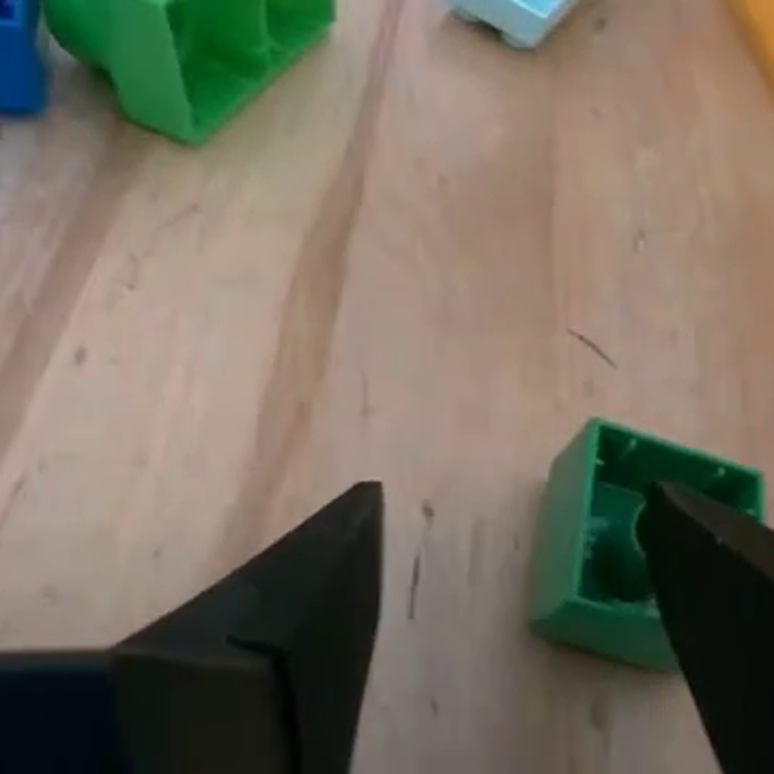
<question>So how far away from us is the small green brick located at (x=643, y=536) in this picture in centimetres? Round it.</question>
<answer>10 centimetres.</answer>
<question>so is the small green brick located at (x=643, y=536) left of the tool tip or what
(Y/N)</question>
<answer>N</answer>
